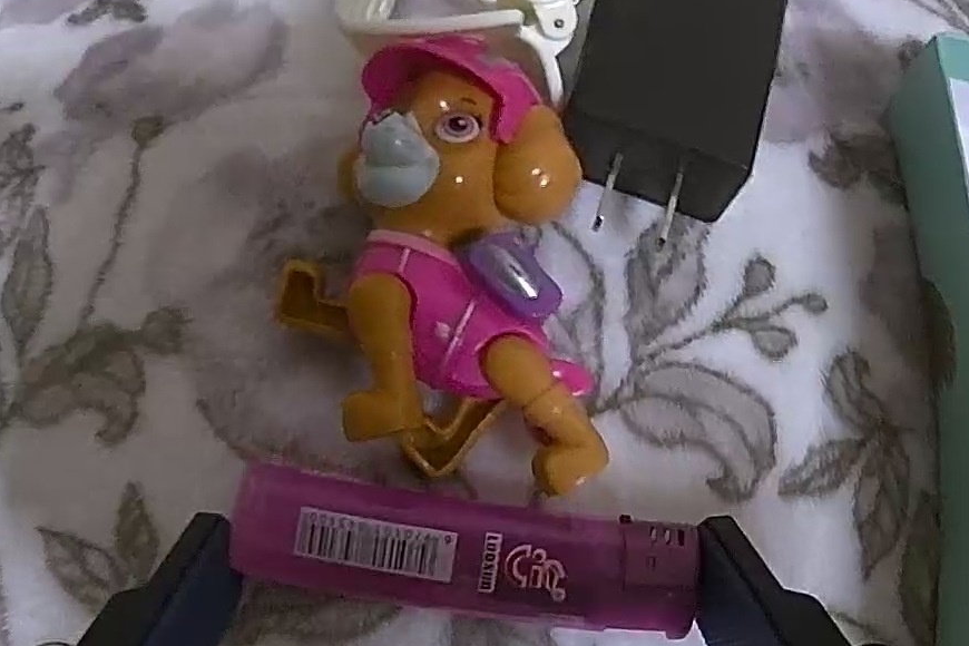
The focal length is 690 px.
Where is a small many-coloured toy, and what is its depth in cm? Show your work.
Pixel: (458, 156)
Edge pixels: (409, 40), (451, 461)
Span in pixels = √((451 - 409)² + (461 - 40)²) = 423 px
True span ≈ 7.4 cm
Distance from the camera = focal length × true span / span in pixels = 690 × 7.4 / 423 = 12.1 cm
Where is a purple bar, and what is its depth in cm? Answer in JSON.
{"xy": [322, 534], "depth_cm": 10.6}
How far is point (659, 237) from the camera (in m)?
0.137
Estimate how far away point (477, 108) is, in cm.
11.3
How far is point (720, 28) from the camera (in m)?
0.122
